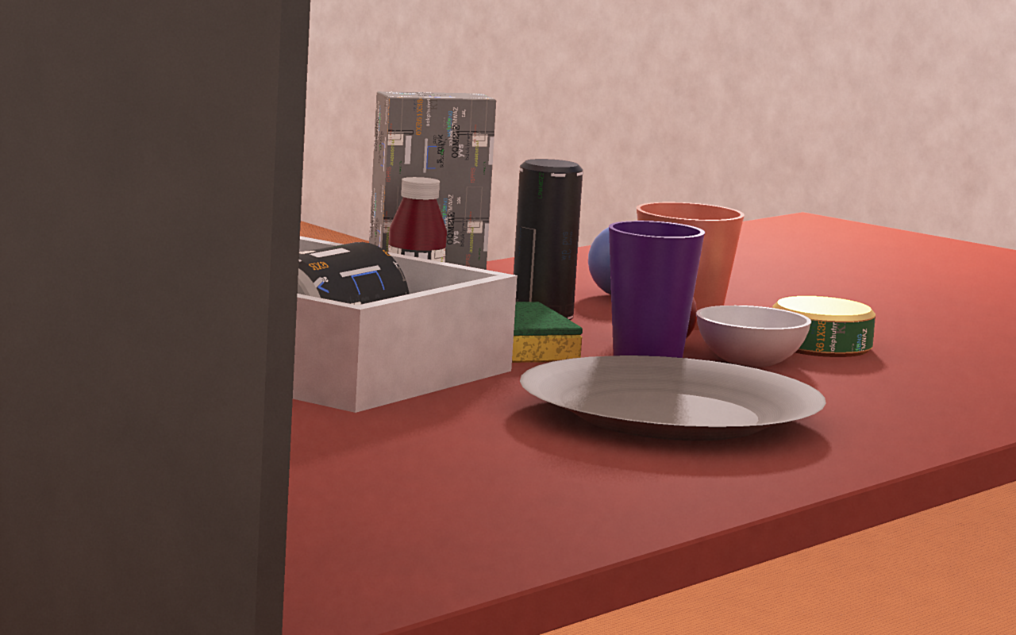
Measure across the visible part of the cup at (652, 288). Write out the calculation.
True size ≈ 6.4 cm
Opposite edges: (611, 287), (694, 290)
Apparent size = √((694 − 611)² + (290 − 287)²) = 83 px
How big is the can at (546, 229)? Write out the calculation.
True size ≈ 12.0 cm
Opposite edges: (542, 303), (551, 159)
Apparent size = √((551 − 542)² + (303 − 159)²) = 144 px
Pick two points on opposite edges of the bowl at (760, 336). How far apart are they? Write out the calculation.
True size ≈ 8.2 cm
Opposite edges: (702, 336), (806, 336)
Apparent size = 806 − 702 = 104 px
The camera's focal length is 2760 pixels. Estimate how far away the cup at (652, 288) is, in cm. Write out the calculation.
Distance = focal length × true size / apparent size = 2760 × 6.4 / 83 = 212.8 cm
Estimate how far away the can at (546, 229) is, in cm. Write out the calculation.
Distance = focal length × true size / apparent size = 2760 × 12.0 / 144 = 230.0 cm
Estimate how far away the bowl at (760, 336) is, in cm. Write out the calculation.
Distance = focal length × true size / apparent size = 2760 × 8.2 / 104 = 217.6 cm
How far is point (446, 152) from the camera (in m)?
2.240
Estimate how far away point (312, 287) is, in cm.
203.0
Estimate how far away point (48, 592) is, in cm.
147.9
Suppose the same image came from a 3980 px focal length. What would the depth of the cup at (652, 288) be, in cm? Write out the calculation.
Distance = focal length × true size / apparent size = 3980 × 6.4 / 83 = 306.9 cm
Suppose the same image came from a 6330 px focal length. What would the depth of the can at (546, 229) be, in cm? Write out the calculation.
Distance = focal length × true size / apparent size = 6330 × 12.0 / 144 = 527.5 cm
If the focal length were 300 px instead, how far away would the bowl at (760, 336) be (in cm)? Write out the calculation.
Distance = focal length × true size / apparent size = 300 × 8.2 / 104 = 23.7 cm
